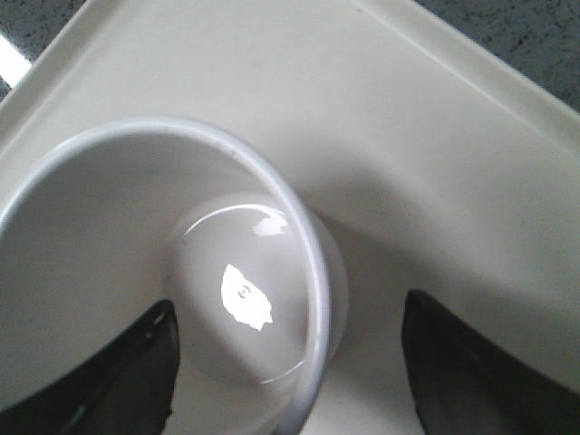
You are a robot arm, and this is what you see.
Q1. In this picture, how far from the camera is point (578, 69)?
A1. around 174 mm

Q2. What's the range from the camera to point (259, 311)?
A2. around 184 mm

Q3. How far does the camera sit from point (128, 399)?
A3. around 81 mm

